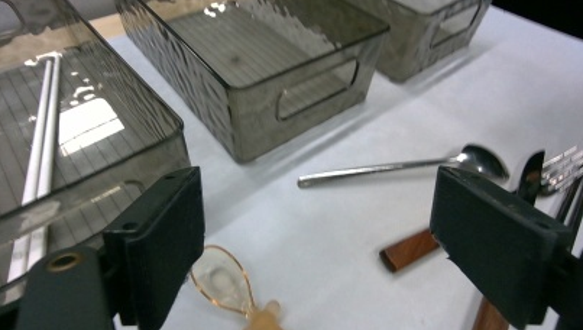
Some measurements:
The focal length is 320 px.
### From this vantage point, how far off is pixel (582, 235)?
9.0 inches

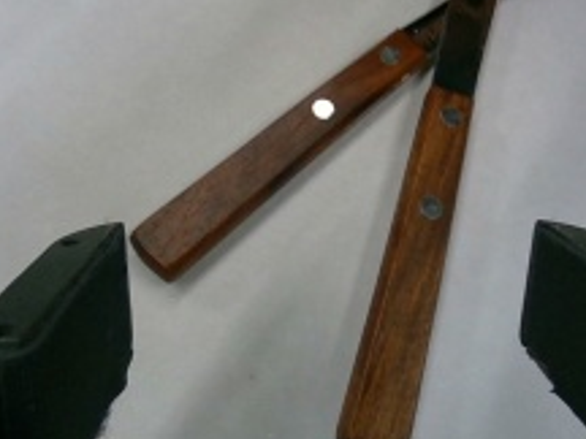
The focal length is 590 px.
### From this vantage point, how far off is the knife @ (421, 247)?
5.8 inches

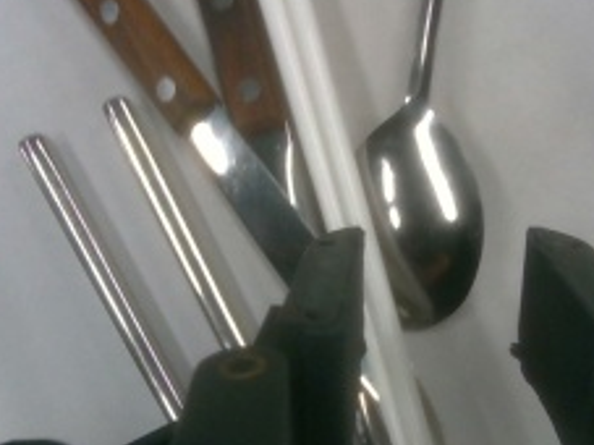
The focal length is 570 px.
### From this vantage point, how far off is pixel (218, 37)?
6.0 inches

